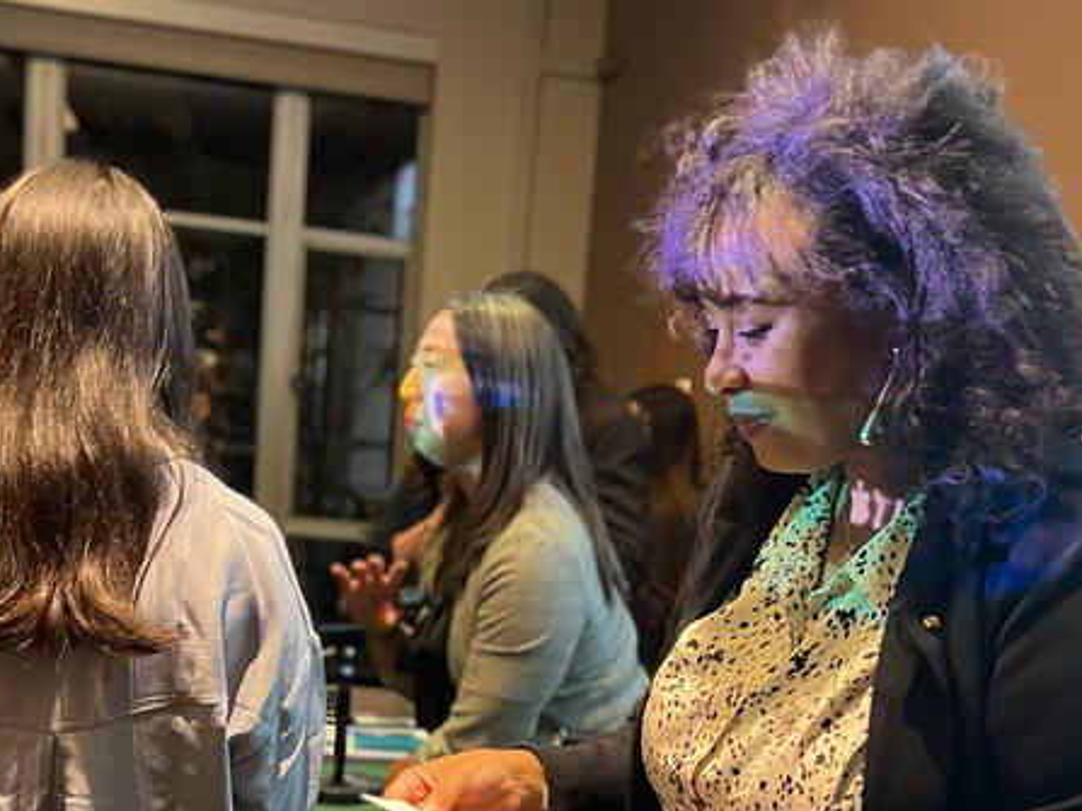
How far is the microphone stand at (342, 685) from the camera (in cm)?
249.6
